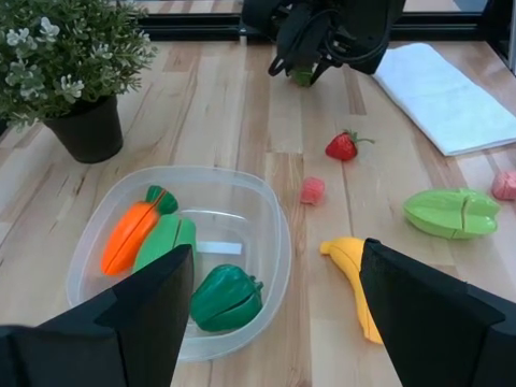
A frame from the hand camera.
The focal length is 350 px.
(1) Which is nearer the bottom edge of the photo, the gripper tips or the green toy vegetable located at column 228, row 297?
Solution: the green toy vegetable located at column 228, row 297
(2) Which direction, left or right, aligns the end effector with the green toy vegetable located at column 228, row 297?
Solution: left
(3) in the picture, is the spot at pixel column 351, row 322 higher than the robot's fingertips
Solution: no
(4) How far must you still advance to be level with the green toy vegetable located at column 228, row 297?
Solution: 118 mm
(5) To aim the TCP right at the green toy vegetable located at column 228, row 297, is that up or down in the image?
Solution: down
